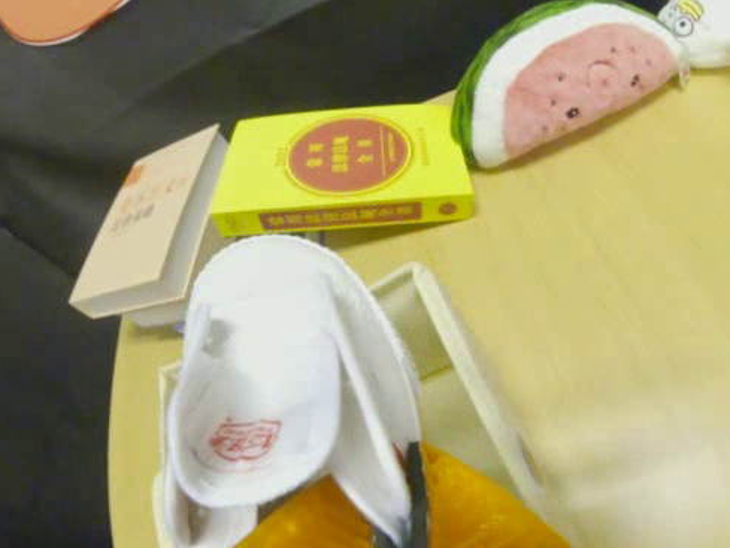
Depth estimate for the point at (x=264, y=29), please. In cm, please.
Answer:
58.2
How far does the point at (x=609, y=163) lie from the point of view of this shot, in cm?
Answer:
44.5
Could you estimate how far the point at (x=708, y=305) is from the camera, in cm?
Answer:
31.2
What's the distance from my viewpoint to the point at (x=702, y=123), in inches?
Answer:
16.5
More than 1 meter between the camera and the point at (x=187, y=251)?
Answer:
no
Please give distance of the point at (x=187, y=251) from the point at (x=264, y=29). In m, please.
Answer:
0.379
